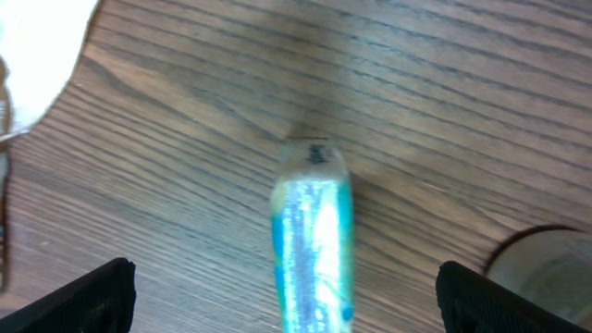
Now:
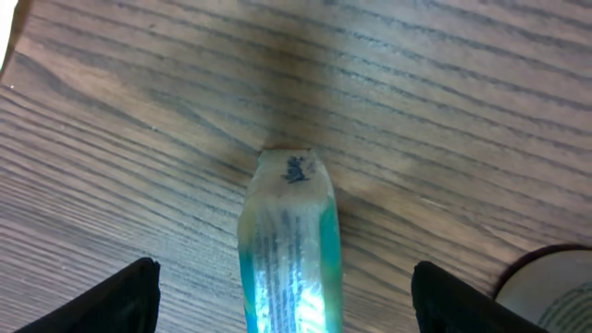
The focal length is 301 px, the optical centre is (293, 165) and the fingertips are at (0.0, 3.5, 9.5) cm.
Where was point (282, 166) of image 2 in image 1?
[305, 152]
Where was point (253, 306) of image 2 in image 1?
[282, 261]
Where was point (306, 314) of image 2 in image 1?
[324, 269]
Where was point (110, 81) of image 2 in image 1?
[160, 80]
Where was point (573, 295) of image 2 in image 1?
[549, 265]
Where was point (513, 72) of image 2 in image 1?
[504, 73]
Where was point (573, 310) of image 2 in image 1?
[551, 277]
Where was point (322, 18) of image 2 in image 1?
[338, 27]
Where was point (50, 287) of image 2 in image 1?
[103, 255]
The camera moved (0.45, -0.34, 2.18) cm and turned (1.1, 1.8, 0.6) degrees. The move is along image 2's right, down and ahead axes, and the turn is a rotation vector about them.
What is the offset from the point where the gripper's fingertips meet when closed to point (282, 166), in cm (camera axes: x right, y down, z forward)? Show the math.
Same point in image 1: (305, 152)
Lens distortion: small
With the camera's turn undone = (305, 152) rotated by (-1.1, -1.8, -0.6) degrees = (295, 158)
Disparity in x = 295 - 282 = 13 px
Pixels from centre = 295 - 293 = 2 px
Depth = (focal length * move right - pixels from centre * move ahead) / disparity = (301 * 0.45 - 2 * 2.18) / 13 = (135.45 - 4.36) / 13 = 131.09 / 13 = 10.1 cm
Right of the camera = (x - centre x) * depth / focal length = (282 - 293) * 10.1 / 301 = -0.4 cm
Down from the camera = (y - centre y) * depth / focal length = (166 - 165) * 10.1 / 301 = 0.0 cm
From the fingertips = (right, down, depth) - fingertips = (-0.4, 0.0, 10.1) - (0.0, 3.5, 9.5) = (-0.4, -3.5, 0.6) cm
If I closed now, would that point be between the fingertips? no
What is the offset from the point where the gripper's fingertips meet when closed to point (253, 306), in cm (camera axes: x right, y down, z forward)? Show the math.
Same point in image 1: (282, 261)
Lens distortion: small
With the camera's turn undone = (282, 261) rotated by (-1.1, -1.8, -0.6) degrees = (273, 268)
Disparity in y = 268 - 306 = -38 px
Pixels from centre = 268 - 165 = 103 px
Depth = (focal length * move down - pixels from centre * move ahead) / disparity = (301 * (-0.34) - 103 * 2.18) / (-38) = (-102.34 - 224.54) / (-38) = -326.88 / (-38) = 8.6 cm
Right of the camera = (x - centre x) * depth / focal length = (253 - 293) * 8.6 / 301 = -1.1 cm
Down from the camera = (y - centre y) * depth / focal length = (306 - 165) * 8.6 / 301 = 4.0 cm
From the fingertips = (right, down, depth) - fingertips = (-1.1, 4.0, 8.6) - (0.0, 3.5, 9.5) = (-1.1, 0.5, -0.9) cm
If I closed now, would that point be between the fingertips? yes
